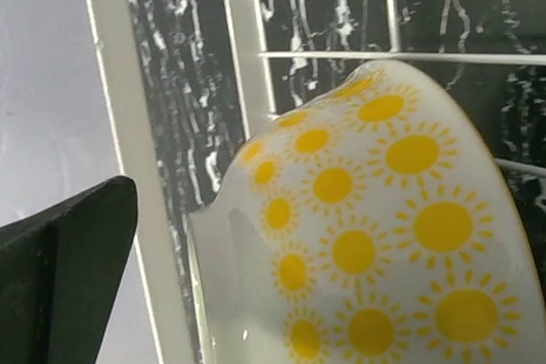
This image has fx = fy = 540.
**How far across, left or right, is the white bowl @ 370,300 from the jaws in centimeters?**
1.6 centimeters to the right

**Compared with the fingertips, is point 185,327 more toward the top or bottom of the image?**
bottom

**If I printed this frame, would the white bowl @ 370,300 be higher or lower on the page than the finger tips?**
lower

